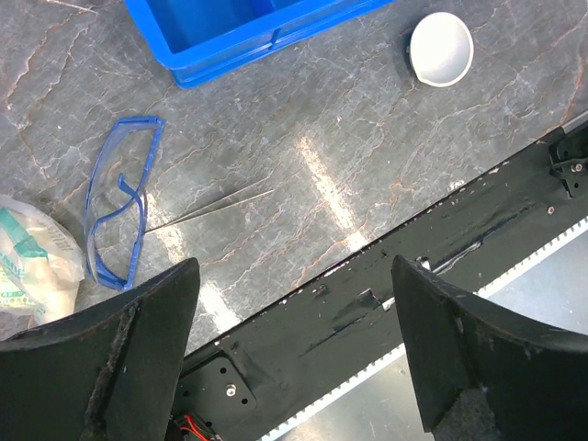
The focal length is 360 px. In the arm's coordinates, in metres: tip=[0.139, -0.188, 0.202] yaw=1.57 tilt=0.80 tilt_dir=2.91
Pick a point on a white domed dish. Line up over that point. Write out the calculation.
White domed dish: pixel (442, 43)
Going straight down, the gripper lands at: (251, 221)
Offset right in the picture ≈ 0.179 m
Offset up in the picture ≈ 0.165 m
Picture right, in the arm's axes = (cos(yaw), sin(yaw)) = (cos(1.57), sin(1.57)) = (0.001, 1.000)
Picture up, in the arm's axes = (-sin(yaw), cos(yaw)) = (-1.000, 0.001)
Move = offset right × picture right + offset up × picture up = 0.179 × (0.001, 1.000) + 0.165 × (-1.000, 0.001) = (-0.165, 0.179) m
New position = tip + move = (0.139, -0.188) + (-0.165, 0.179) = (-0.026, -0.009) m
Distance to move = √((-0.165)² + 0.179²) = 0.243 m
Already lined up (within 0.02 m)? 0.243 ≥ 0.02, so no
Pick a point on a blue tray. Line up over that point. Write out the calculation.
Blue tray: pixel (209, 52)
Going straight down, the gripper lands at: (251, 221)
Offset right in the picture ≈ -0.034 m
Offset up in the picture ≈ 0.118 m
Picture right, in the arm's axes = (cos(yaw), sin(yaw)) = (cos(1.57), sin(1.57)) = (0.001, 1.000)
Picture up, in the arm's axes = (-sin(yaw), cos(yaw)) = (-1.000, 0.001)
Move = offset right × picture right + offset up × picture up = -0.034 × (0.001, 1.000) + 0.118 × (-1.000, 0.001) = (-0.118, -0.034) m
New position = tip + move = (0.139, -0.188) + (-0.118, -0.034) = (0.021, -0.222) m
Distance to move = √((-0.118)² + (-0.034)²) = 0.123 m
Already lined up (within 0.02 m)? 0.123 ≥ 0.02, so no
